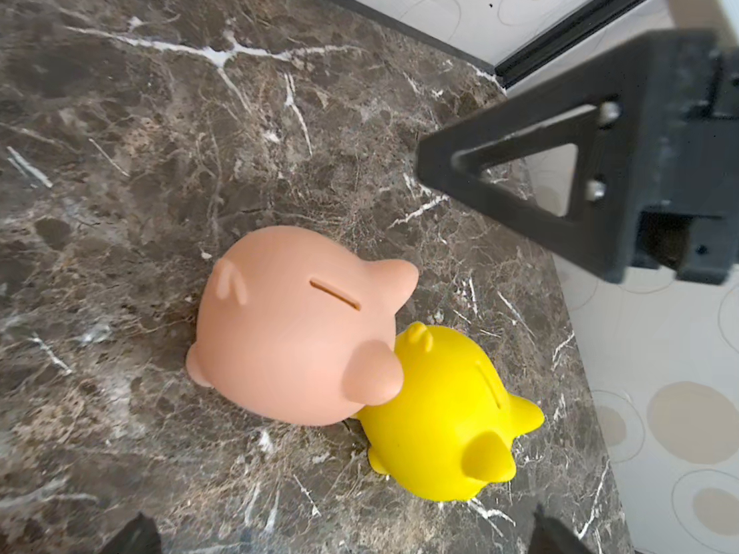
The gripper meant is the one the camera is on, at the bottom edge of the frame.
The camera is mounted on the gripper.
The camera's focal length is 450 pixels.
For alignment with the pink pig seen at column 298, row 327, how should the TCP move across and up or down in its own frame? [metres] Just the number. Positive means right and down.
(-0.021, 0.025)

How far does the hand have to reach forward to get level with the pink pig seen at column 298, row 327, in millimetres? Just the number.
124

